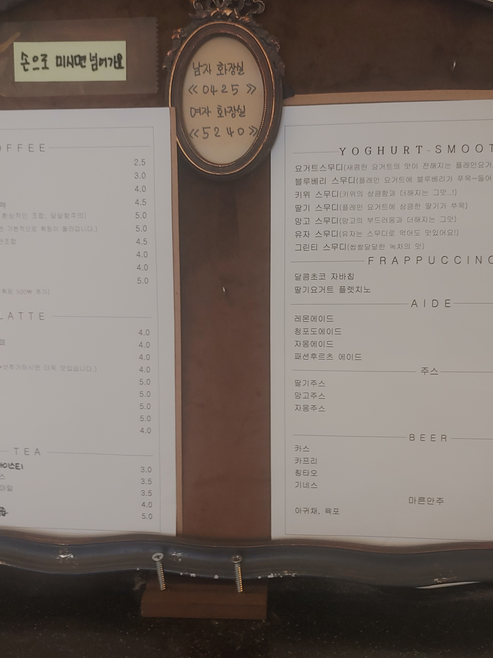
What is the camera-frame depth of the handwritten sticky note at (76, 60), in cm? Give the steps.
Edges: (13, 62), (126, 60)
True span across the line of sight ≈ 7.5 cm
Span in pixels = sqrt((126 - 13)^2 + (62 - 60)^2) = 113 px
Focal length ≈ 660 px
Distance from the camera = focal length * true span / span in pixels = 660 * 7.5 / 113 = 43.8 cm
